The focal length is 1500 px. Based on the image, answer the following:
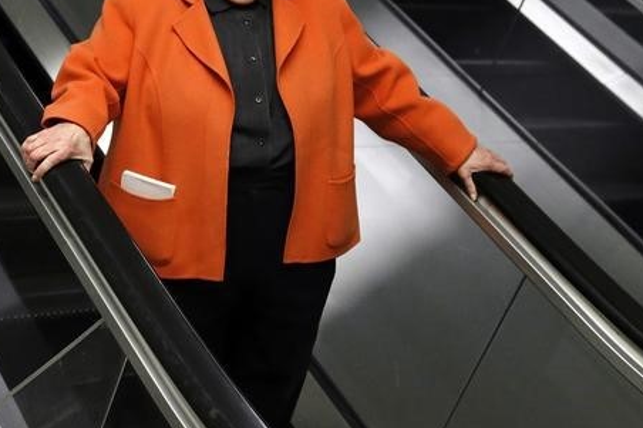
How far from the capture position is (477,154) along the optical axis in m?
2.87

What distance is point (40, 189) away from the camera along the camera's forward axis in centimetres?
237

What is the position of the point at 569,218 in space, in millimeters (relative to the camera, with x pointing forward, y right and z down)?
(4200, 686, 11)

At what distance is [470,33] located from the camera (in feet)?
15.2

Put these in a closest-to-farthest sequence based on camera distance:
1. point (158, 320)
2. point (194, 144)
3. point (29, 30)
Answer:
point (158, 320), point (194, 144), point (29, 30)

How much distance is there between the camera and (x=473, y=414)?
3273 mm

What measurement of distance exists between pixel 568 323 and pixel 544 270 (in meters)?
0.27

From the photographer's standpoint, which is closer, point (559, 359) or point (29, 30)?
point (559, 359)

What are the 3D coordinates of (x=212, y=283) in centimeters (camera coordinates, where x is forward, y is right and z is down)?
(265, -19, 12)

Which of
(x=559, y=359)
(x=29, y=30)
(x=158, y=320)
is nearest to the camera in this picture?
(x=158, y=320)

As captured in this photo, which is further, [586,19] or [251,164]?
[586,19]

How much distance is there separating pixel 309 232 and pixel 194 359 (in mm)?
638

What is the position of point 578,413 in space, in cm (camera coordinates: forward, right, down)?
(314, 53, 41)

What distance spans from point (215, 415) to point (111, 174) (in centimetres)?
77

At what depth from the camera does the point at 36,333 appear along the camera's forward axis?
7.91ft

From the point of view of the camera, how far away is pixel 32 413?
2.19 meters

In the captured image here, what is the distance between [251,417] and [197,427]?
76 millimetres

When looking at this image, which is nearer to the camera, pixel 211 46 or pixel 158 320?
pixel 158 320

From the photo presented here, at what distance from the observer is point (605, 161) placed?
425cm

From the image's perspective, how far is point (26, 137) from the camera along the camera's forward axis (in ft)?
7.97

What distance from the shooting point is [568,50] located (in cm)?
454

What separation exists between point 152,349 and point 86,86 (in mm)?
588

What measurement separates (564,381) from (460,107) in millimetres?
1568
